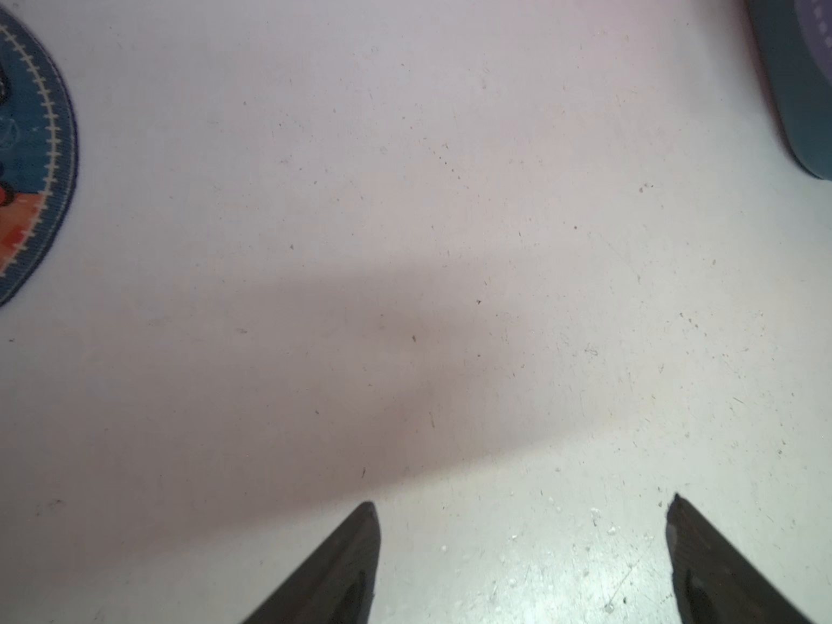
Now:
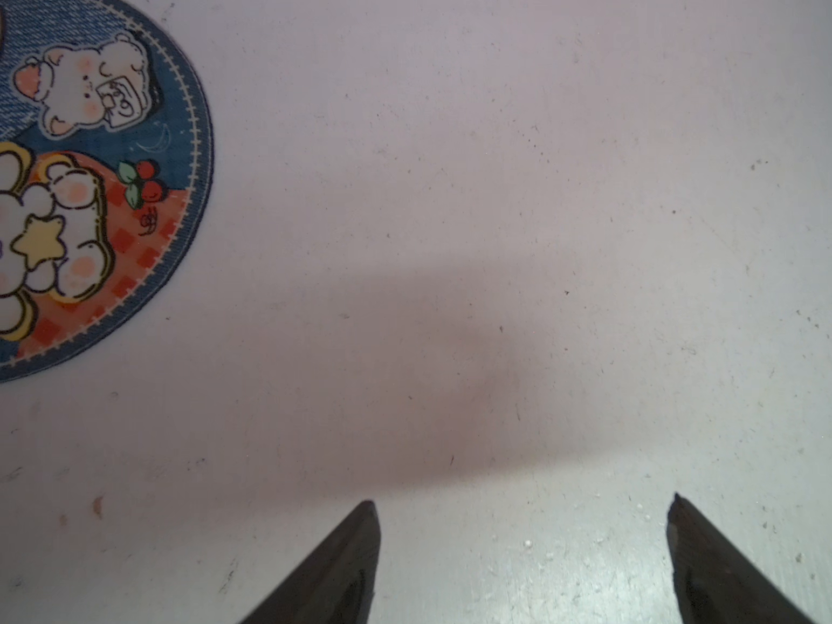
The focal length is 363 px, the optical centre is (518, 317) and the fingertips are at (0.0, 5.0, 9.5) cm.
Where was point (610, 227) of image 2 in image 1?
[518, 240]
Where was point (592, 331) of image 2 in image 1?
[503, 337]
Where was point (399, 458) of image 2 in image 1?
[306, 477]
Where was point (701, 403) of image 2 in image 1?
[603, 398]
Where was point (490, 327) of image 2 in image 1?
[403, 337]
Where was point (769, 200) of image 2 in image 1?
[655, 219]
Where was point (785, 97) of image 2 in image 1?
[665, 131]
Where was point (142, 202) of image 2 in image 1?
out of view
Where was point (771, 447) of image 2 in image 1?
[663, 434]
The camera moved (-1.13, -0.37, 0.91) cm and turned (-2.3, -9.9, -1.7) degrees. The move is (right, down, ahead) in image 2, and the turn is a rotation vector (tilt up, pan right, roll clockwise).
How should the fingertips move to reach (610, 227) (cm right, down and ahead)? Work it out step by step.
In image 1: (518, 240)
Lens distortion: small
Without the rotation = (518, 240) rotated by (2.3, 9.9, 1.7) degrees = (584, 224)
Shift in x = 584 - 610 = -26 px
Pixels from centre = 584 - 518 = 66 px
Depth = (focal length · move right - pixels from centre · move ahead) / shift = (363 · (-1.13) - 66 · 0.91) / (-26) = (-410.19 - 60.06) / (-26) = -470.25 / (-26) = 18.1 cm
Right of the camera ≈ 4.6 cm
Down from the camera ≈ -4.2 cm
From the fingertips = (right, down, depth) - fingertips = (4.6, -4.2, 18.1) - (0.0, 5.0, 9.5) = (4.6, -9.2, 8.6) cm
Between the fingers? no
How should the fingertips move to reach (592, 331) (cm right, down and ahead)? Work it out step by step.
In image 1: (503, 337)
Lens distortion: small
Without the rotation = (503, 337) rotated by (2.3, 9.9, 1.7) degrees = (566, 323)
Shift in x = 566 - 592 = -26 px
Pixels from centre = 566 - 518 = 48 px
Depth = (focal length · move right - pixels from centre · move ahead) / shift = (363 · (-1.13) - 48 · 0.91) / (-26) = (-410.19 - 43.68) / (-26) = -453.87 / (-26) = 17.5 cm
Right of the camera = (x - centre x) · depth / focal length = (592 - 518) · 17.5 / 363 = 3.6 cm
Down from the camera = (y - centre y) · depth / focal length = (331 - 317) · 17.5 / 363 = 0.7 cm
From the fingertips = (right, down, depth) - fingertips = (3.6, 0.7, 17.5) - (0.0, 5.0, 9.5) = (3.6, -4.3, 8.0) cm
Between the fingers? no
